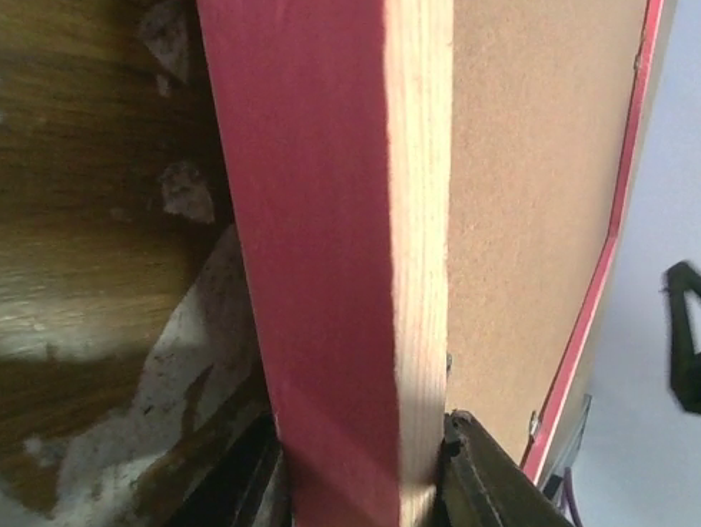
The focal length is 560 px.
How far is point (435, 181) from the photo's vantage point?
0.062 m

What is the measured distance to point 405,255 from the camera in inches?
2.43

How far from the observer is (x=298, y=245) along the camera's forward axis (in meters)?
0.067

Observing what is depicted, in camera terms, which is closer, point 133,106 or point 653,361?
point 133,106

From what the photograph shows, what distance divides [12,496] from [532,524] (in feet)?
0.188

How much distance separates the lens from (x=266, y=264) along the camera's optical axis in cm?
7.1

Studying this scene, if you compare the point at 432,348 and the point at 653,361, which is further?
the point at 653,361

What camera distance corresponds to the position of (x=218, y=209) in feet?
0.260

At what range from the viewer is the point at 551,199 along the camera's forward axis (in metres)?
0.243

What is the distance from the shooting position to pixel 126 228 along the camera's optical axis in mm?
67

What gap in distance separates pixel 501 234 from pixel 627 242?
563 millimetres

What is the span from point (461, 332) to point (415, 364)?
103mm

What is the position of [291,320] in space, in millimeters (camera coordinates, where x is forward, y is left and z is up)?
(73, 8, -7)

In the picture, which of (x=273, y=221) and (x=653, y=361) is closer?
(x=273, y=221)

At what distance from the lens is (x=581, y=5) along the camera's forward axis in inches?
8.20

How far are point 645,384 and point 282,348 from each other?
0.728m

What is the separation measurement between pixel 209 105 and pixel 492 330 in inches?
6.11

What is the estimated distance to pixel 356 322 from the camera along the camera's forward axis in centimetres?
6.7

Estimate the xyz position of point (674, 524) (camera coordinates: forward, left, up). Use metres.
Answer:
(0.691, -0.402, -0.324)

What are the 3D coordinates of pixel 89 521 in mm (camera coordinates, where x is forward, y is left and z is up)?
(73, 33, -33)

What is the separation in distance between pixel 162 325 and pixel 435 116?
0.045 m
